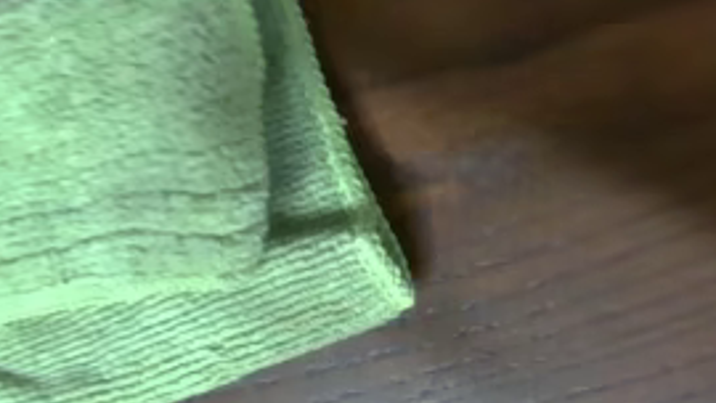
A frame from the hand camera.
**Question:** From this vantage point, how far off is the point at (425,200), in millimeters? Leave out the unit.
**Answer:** 172

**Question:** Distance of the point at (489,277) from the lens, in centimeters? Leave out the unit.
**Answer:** 17.0

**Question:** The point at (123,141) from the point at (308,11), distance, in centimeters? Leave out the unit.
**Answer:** 4.8

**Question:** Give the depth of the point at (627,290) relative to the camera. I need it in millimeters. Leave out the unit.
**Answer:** 163

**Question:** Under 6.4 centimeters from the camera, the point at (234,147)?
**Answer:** no

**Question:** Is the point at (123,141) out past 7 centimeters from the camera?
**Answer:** yes

